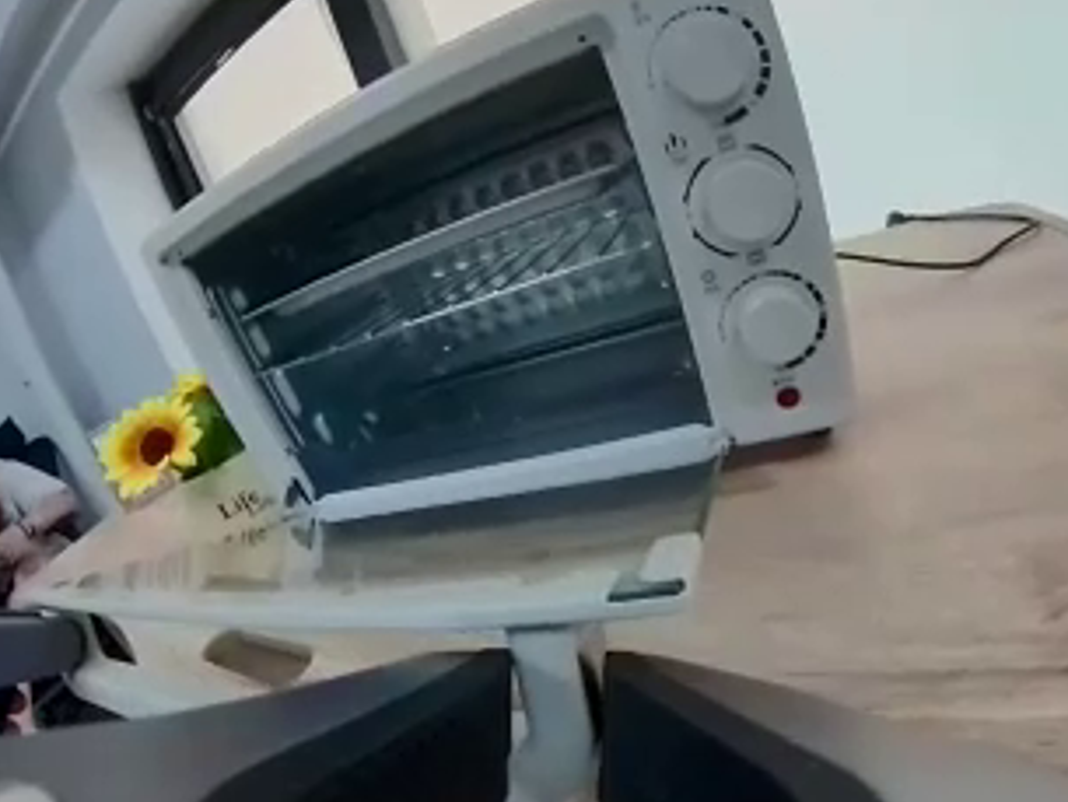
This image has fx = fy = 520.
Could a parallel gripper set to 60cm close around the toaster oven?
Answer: Yes
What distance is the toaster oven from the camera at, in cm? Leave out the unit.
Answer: 29.3
